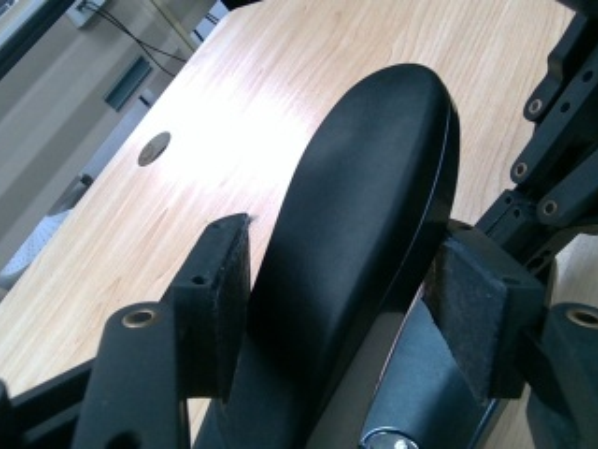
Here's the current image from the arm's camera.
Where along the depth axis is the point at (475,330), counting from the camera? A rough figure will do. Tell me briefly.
It's about 8 cm away.
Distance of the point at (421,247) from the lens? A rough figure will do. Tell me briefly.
8 cm, roughly.
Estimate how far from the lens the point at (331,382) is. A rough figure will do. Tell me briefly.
I'd estimate 8 cm.
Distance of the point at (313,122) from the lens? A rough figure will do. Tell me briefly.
Roughly 32 cm from the viewpoint.
